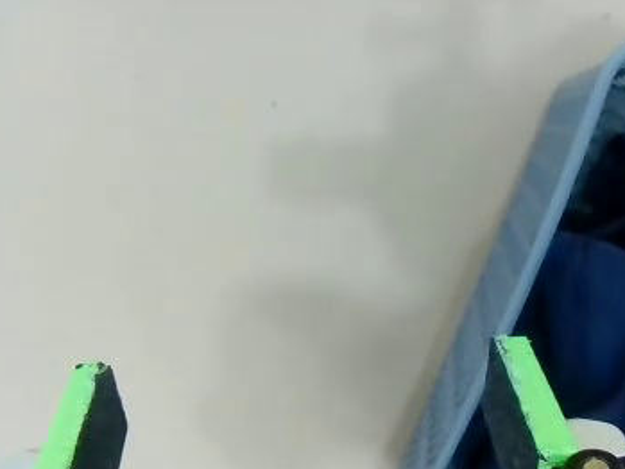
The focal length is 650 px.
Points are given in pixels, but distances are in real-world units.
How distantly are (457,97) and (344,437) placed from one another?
0.226 m

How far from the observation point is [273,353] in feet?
1.335

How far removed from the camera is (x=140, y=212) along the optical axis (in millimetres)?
401

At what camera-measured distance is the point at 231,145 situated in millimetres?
381

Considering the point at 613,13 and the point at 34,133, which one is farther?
the point at 34,133

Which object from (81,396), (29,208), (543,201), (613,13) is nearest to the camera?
(81,396)

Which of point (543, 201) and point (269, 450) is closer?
point (543, 201)

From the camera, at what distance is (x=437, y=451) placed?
0.273m

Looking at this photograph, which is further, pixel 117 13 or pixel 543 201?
pixel 117 13

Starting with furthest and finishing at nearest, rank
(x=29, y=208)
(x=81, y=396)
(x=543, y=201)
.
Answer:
(x=29, y=208)
(x=543, y=201)
(x=81, y=396)

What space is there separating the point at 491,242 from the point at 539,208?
11.2cm

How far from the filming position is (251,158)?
1.249 feet

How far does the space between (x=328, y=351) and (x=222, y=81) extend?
17.6 cm

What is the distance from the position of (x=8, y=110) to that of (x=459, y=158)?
294mm

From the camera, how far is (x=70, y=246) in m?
0.415

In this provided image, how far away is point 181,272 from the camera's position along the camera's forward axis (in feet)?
1.329

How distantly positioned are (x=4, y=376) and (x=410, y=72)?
0.364m

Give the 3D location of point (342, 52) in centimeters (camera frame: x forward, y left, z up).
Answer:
(35.8, -1.7, 10.2)

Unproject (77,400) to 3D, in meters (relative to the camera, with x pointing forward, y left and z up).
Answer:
(0.122, 0.047, -0.033)

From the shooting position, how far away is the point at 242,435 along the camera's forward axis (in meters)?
0.425

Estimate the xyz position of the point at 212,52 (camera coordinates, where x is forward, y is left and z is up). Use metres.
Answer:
(0.371, 0.060, 0.106)

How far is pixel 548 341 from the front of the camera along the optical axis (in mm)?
269
